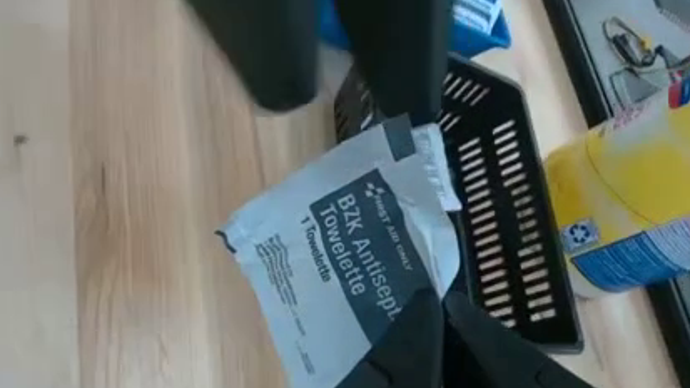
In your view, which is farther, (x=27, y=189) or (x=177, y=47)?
(x=177, y=47)

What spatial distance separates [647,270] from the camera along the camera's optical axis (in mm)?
298

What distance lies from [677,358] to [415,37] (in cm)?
40.1

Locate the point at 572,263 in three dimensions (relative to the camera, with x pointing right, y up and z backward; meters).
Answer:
(0.141, -0.043, -0.324)

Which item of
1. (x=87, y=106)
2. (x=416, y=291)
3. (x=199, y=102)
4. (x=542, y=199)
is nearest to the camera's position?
(x=416, y=291)

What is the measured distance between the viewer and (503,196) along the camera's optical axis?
0.963ft

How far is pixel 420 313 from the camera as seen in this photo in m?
0.091

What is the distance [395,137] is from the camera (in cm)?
11.1

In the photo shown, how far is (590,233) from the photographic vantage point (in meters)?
0.305

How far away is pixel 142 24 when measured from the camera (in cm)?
24.6

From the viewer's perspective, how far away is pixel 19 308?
17.5cm

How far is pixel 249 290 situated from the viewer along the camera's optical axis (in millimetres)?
221

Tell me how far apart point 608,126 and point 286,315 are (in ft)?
0.884

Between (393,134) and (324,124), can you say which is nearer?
(393,134)

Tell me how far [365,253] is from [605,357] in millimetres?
292

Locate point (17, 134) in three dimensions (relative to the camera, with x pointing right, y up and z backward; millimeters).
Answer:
(-113, 20, -198)

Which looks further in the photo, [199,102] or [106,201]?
[199,102]

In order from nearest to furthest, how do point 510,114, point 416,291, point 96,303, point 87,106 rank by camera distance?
point 416,291, point 96,303, point 87,106, point 510,114

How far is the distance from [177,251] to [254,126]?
73 millimetres

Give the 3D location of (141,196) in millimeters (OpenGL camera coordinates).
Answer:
(-77, -1, -213)

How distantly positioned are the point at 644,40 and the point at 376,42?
3.942 metres

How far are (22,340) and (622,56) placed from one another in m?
3.493

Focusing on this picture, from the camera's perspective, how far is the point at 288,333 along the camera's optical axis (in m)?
0.123
